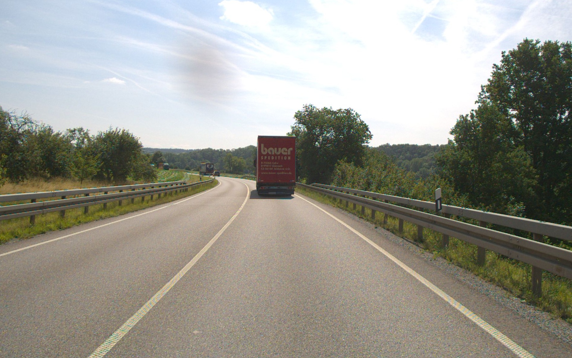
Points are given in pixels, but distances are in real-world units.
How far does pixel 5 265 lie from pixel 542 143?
168 ft

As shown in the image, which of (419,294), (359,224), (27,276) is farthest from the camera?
(359,224)

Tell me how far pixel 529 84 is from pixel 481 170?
60.3 feet

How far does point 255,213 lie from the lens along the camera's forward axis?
1921 centimetres

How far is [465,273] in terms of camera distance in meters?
7.83

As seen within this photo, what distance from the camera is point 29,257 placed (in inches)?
365

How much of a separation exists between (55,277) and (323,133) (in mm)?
54164

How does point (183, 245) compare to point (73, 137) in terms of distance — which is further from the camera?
point (73, 137)

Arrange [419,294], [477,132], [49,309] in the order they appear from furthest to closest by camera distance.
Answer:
[477,132] > [419,294] > [49,309]

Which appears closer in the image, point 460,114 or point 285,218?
point 285,218

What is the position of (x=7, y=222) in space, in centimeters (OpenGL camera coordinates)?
(-684, -101, -1289)

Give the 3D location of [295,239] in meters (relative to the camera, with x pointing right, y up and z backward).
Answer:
(0.21, -1.31, -11.75)

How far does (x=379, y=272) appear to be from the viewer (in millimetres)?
8099

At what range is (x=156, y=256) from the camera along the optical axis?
947cm

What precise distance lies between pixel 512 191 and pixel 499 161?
226 inches

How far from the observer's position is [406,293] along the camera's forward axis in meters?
6.38

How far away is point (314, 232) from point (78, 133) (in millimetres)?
67048

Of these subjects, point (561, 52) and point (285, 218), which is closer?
point (285, 218)

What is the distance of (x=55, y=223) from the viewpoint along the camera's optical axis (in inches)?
577

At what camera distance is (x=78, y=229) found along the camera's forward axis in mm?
13856

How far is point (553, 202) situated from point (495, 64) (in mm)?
15537

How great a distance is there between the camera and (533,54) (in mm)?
54506

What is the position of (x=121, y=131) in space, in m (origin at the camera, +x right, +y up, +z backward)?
(-21.44, 5.87, -68.05)
